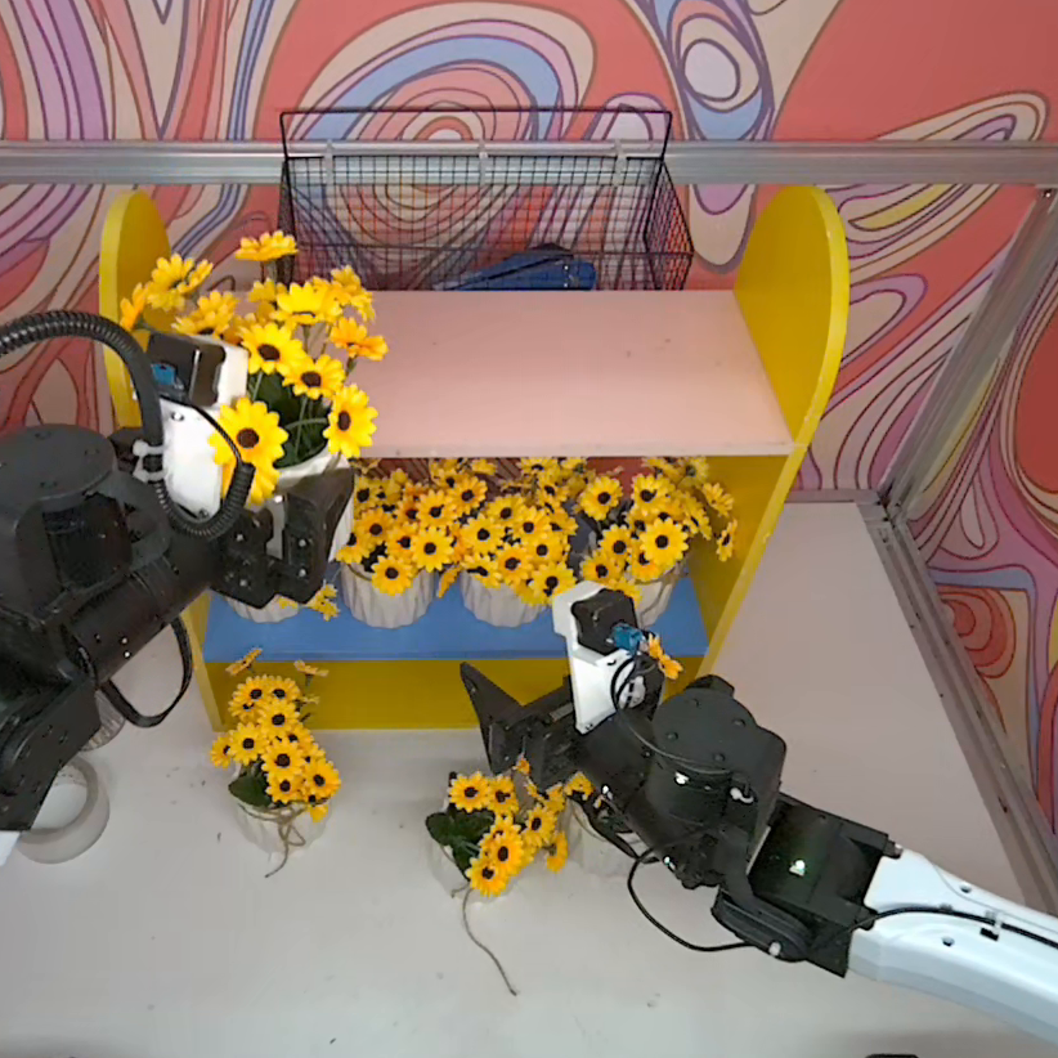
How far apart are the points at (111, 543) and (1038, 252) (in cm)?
100.6
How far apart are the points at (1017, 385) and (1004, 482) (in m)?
0.10
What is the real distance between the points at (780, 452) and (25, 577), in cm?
55.6
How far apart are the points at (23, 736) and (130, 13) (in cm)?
72.6
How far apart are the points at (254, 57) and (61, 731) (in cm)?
71.2
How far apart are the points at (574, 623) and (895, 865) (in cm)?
22.1
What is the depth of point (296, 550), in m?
0.51
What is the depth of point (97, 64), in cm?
86.4
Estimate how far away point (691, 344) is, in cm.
78.2
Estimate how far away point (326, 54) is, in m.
0.86
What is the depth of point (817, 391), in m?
0.67
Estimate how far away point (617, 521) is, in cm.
81.8
